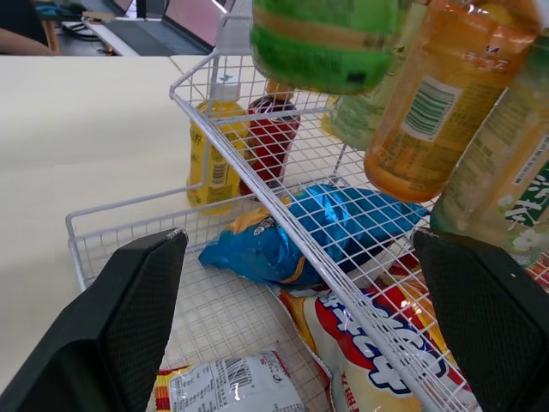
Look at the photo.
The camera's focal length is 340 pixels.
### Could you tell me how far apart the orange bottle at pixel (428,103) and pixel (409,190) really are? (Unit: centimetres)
5.9 centimetres

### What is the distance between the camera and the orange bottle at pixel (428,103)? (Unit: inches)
7.8 inches

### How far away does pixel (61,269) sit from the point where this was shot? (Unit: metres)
0.295 metres

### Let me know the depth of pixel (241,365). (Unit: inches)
9.2 inches

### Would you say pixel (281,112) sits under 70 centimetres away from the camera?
yes

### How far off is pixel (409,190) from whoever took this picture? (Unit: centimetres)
22.8 centimetres

